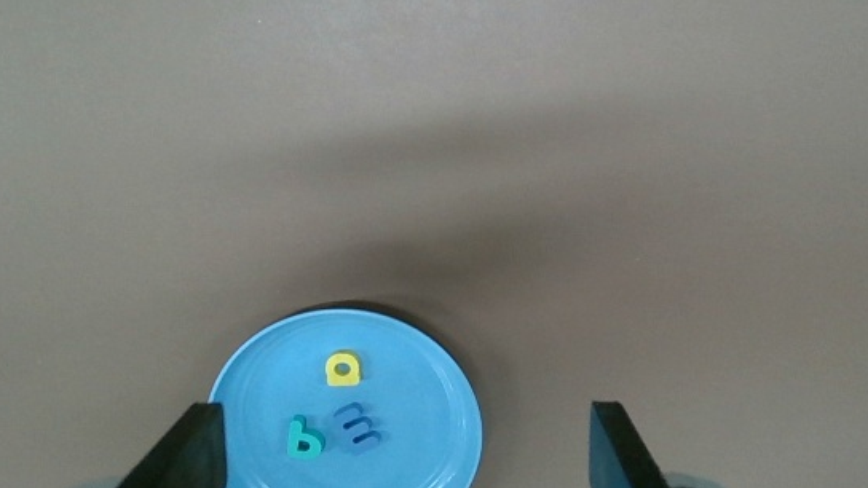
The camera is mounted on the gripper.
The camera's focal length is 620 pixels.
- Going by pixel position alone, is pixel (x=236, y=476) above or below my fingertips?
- Pixel (x=236, y=476) appears below the fingertips in the image.
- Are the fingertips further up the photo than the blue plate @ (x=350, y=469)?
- Yes.
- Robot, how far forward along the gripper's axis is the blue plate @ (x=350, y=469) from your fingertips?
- About 29 cm.
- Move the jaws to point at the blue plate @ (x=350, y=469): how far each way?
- Go 6 cm to the left and 18 cm down.
